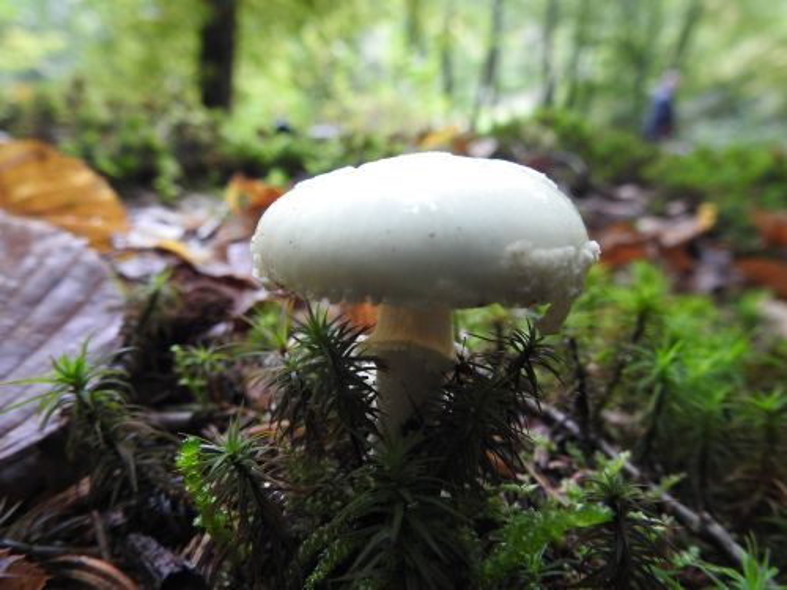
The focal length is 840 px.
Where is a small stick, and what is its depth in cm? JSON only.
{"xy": [101, 535], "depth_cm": 18.8}
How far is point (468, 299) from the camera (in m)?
0.15
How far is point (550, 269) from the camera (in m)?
0.15
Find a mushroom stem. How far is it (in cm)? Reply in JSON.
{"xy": [410, 359], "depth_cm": 18.4}
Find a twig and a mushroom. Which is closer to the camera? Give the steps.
Twig: pixel (668, 499), depth ≈ 20.3 cm
Mushroom: pixel (425, 254), depth ≈ 14.9 cm
Depths: 14.9 < 20.3
Closer to the camera: mushroom
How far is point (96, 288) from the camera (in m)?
0.23
